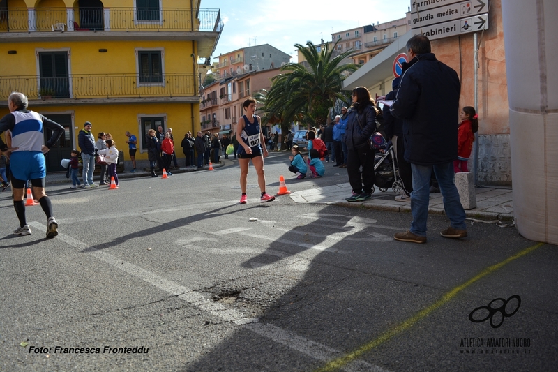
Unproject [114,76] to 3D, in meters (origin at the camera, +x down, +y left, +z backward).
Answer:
(-6.58, 9.91, -30.23)

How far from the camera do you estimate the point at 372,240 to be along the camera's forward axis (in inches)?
235

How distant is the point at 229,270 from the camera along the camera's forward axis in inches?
191

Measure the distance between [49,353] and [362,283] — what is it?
2413 millimetres

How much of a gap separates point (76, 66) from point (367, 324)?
100 feet

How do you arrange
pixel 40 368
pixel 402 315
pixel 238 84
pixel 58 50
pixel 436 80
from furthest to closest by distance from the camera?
pixel 238 84
pixel 58 50
pixel 436 80
pixel 402 315
pixel 40 368

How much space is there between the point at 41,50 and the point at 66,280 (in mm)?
29228

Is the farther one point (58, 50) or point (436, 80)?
point (58, 50)

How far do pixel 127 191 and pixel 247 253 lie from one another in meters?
9.62

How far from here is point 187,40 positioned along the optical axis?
31.0 m

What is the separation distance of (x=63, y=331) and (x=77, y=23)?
30.7 metres

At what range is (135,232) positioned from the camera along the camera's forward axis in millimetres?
7207

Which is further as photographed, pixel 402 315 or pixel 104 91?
pixel 104 91

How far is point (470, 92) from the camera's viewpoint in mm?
10188

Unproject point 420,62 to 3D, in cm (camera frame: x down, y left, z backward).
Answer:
(-135, -156, -552)

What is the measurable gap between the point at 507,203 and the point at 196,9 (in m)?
29.7

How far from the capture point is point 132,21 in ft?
99.9

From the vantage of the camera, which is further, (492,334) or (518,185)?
(518,185)

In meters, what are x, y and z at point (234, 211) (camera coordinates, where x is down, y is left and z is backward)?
(0.45, 0.79, -8.84)

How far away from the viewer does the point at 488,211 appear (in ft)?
22.9

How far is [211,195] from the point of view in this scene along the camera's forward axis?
1200 cm

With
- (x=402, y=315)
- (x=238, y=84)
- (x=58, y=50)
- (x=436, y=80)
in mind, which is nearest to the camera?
(x=402, y=315)

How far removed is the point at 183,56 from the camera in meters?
31.0
